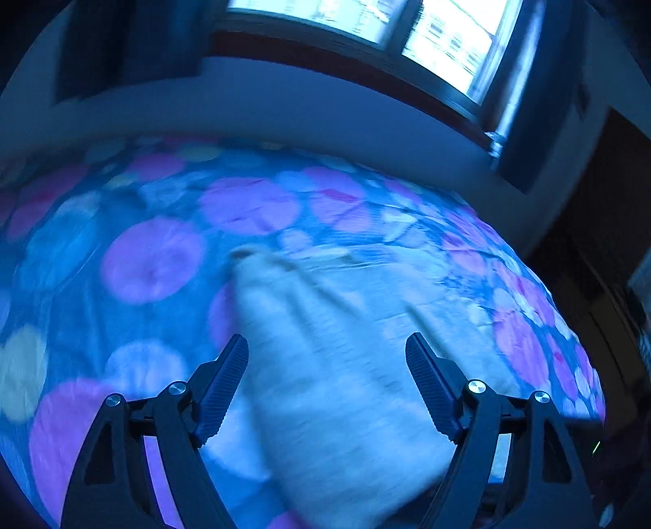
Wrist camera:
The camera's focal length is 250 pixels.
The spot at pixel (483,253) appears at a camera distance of 0.552 metres.
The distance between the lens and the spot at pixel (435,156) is 0.746 metres.
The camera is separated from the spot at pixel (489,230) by 0.716 metres.
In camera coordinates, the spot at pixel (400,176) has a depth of 0.762 metres.
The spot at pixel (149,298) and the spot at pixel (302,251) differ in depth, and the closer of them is the spot at pixel (149,298).
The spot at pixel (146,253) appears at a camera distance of 0.232 metres.
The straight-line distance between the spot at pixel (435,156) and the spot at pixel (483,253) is 0.404 metres.
